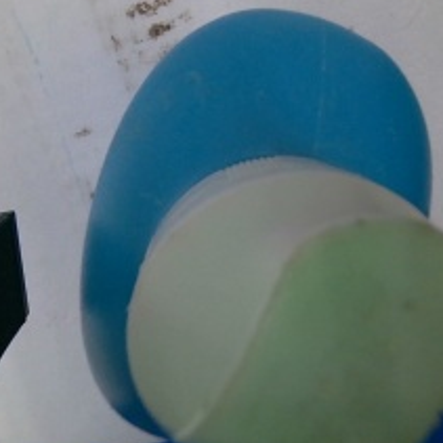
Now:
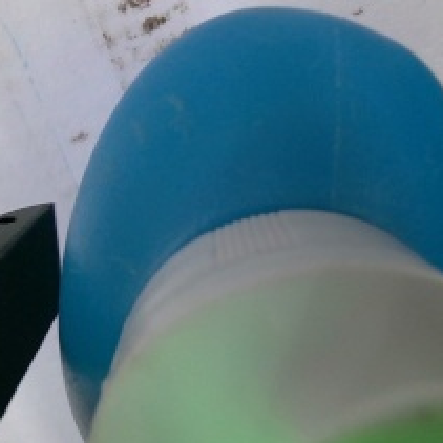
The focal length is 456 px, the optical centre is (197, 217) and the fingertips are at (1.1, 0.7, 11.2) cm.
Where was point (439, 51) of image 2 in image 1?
[421, 70]
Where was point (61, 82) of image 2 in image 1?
[69, 80]
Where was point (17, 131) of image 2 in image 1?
[25, 123]
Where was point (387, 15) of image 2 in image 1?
[375, 35]
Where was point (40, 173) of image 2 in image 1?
[44, 164]
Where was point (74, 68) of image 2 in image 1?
[82, 67]
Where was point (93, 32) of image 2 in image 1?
[102, 34]
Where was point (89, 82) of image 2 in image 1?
[95, 81]
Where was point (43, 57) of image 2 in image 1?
[53, 55]
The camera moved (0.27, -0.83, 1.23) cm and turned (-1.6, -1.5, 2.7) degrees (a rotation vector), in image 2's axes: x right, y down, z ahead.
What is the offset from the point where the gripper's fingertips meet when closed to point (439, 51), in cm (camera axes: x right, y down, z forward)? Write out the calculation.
Same point in image 1: (421, 70)
Lens distortion: small
With the camera's turn undone = (421, 70) rotated by (1.6, 1.5, -2.7) degrees = (431, 43)
Shift in x = 431 − 439 = -8 px, too small to triangulate
Depth by eye ≈ 20.2 cm
Right of the camera ≈ 10.9 cm
Down from the camera ≈ -7.4 cm
Offset = (right, down, depth) − fingertips = (10.9, -7.4, 20.2) − (1.1, 0.7, 11.2) = (9.8, -8.1, 9.0) cm
Is that point where the fingertips would close? no
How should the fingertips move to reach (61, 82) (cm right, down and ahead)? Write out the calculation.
Same point in image 1: (69, 80)
Lens distortion: small
With the camera's turn undone = (69, 80) rotated by (1.6, 1.5, -2.7) degrees = (74, 73)
Shift in x = 74 − 61 = 13 px
Pixels from centre = 74 − 197 = -123 px
Depth = (focal length × move right − pixels from centre × move ahead) / shift = (456 × 0.27 − (-123) × 1.23) / 13 = (123.12 − (-151.29)) / 13 = 274.41 / 13 = 21.1 cm
Right of the camera = (x − centre x) × depth / focal length = (61 − 197) × 21.1 / 456 = -6.3 cm
Down from the camera = (y − centre y) × depth / focal length = (82 − 217) × 21.1 / 456 = -6.2 cm
Offset = (right, down, depth) − fingertips = (-6.3, -6.2, 21.1) − (1.1, 0.7, 11.2) = (-7.4, -6.9, 9.9) cm
Is that point where the fingertips would close? no
